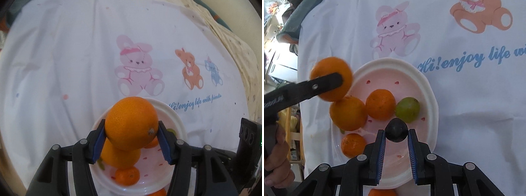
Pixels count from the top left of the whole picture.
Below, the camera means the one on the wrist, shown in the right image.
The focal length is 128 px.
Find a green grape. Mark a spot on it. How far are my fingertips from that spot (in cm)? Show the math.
Where the fingertips would meet: pixel (397, 136), depth: about 12.9 cm
Green grape: pixel (408, 109), depth: about 15.4 cm
Forward = object depth - fingertip depth = 15.4 - 12.9 = 2.5 cm
Right of the fingertips: about 1.3 cm
Down from the fingertips: about -2.6 cm
Distance = sqrt(forward^2 + right^2 + down^2) = sqrt(2.5^2 + 1.3^2 + (-2.6)^2) = 3.8 cm
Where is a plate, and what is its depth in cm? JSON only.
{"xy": [429, 96], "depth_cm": 14.4}
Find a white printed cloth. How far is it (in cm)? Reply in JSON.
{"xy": [484, 108], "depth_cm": 11.6}
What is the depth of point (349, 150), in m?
0.18
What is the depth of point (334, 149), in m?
0.23
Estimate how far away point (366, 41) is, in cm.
25.0
